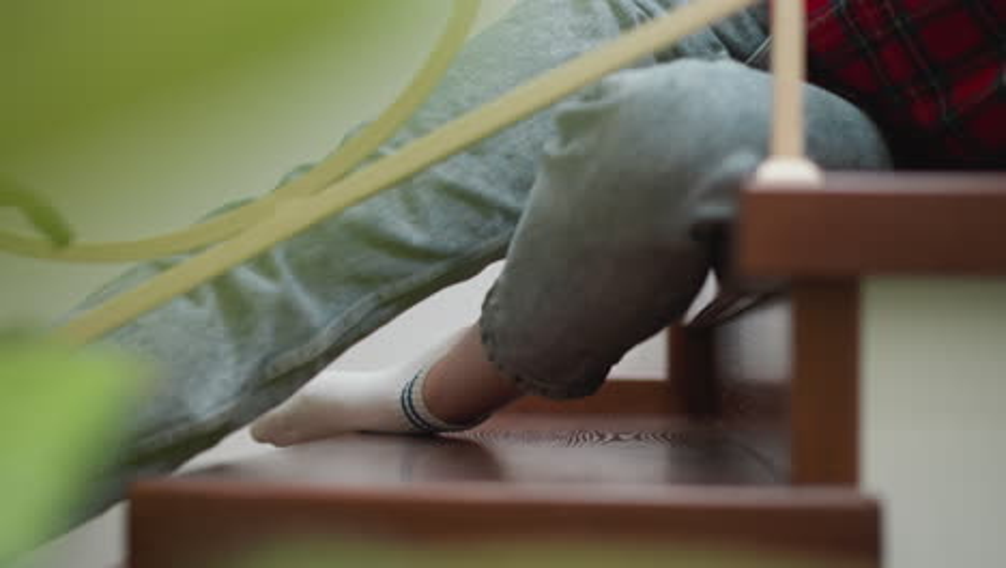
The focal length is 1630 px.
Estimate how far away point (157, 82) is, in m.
0.745
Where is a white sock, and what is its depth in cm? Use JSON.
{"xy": [355, 405], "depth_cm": 174.9}
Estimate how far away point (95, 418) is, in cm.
72.4
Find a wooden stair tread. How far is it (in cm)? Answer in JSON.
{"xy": [512, 457], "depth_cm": 145.9}
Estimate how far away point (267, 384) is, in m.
1.294
